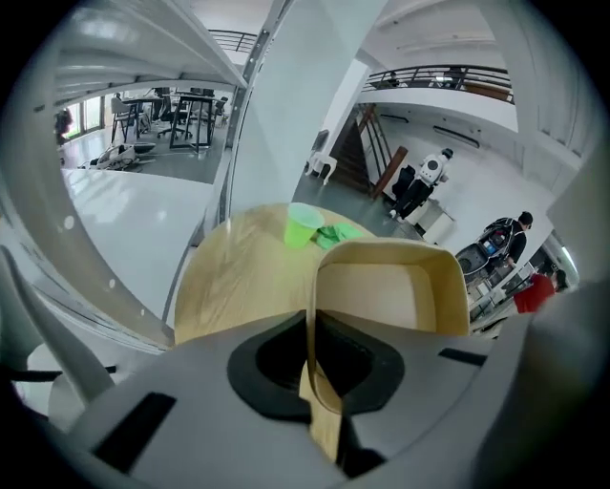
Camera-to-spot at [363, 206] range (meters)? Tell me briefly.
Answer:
2.33 meters, roughly.
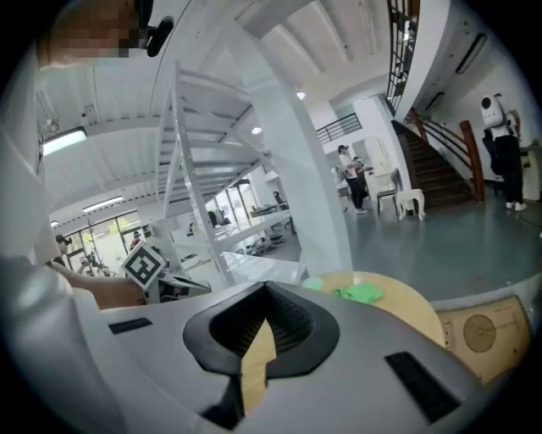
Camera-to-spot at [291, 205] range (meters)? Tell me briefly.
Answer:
0.68 meters, roughly.
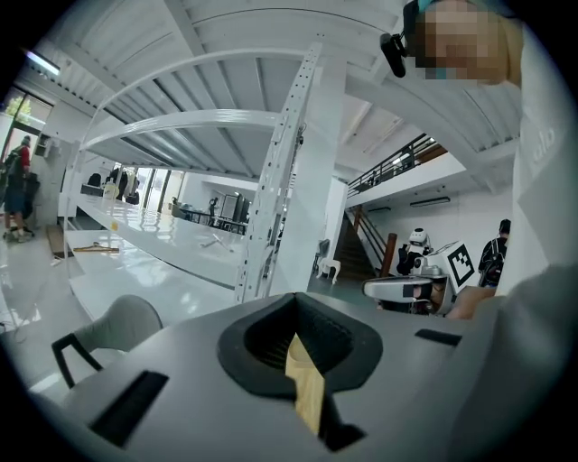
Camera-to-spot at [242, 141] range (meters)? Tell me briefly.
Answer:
0.48 meters, roughly.
